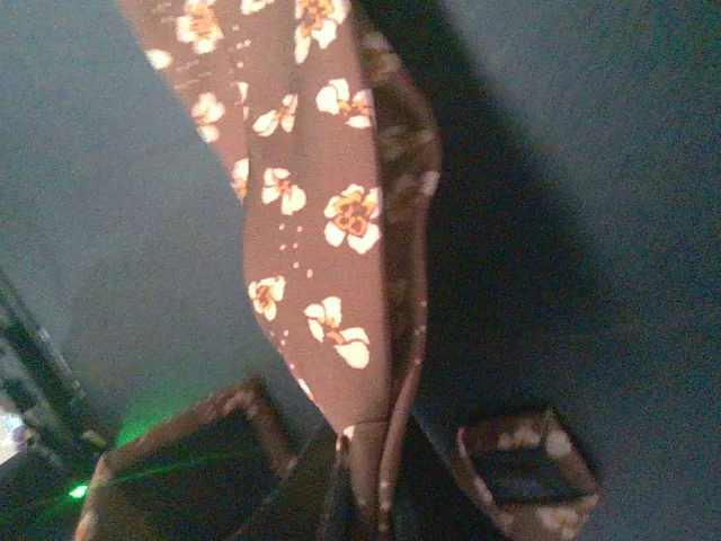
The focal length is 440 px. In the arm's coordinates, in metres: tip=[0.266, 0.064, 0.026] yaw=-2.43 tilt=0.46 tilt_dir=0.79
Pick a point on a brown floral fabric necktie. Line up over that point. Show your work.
Brown floral fabric necktie: pixel (299, 95)
Going straight down, the gripper lands at: (406, 366)
Gap right in the picture ~ -0.015 m
Gap up in the picture ~ 0.066 m
Picture right, in the arm's axes = (cos(yaw), sin(yaw)) = (cos(-2.43), sin(-2.43)) = (-0.757, -0.653)
Picture up, in the arm's axes = (-sin(yaw), cos(yaw)) = (0.653, -0.757)
Move = gap right * picture right + gap up * picture up = -0.015 * (-0.757, -0.653) + 0.066 * (0.653, -0.757) = (0.054, -0.040) m
New position = tip + move = (0.266, 0.064) + (0.054, -0.040) = (0.320, 0.024) m
Length of the move = sqrt(0.054**2 + (-0.040)**2) = 0.067 m
Lined up before the move (within 0.02 m)? 0.067 >= 0.02, so no
